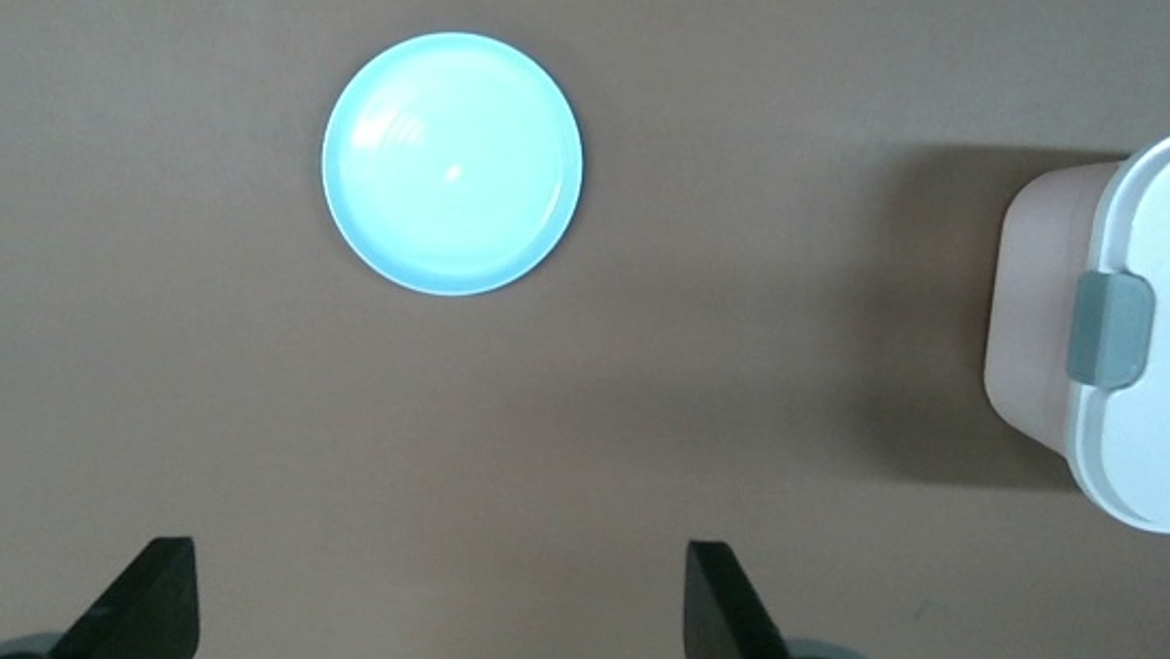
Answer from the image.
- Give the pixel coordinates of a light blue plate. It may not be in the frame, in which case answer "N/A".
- x=454, y=163
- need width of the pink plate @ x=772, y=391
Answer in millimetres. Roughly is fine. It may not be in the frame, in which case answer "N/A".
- N/A
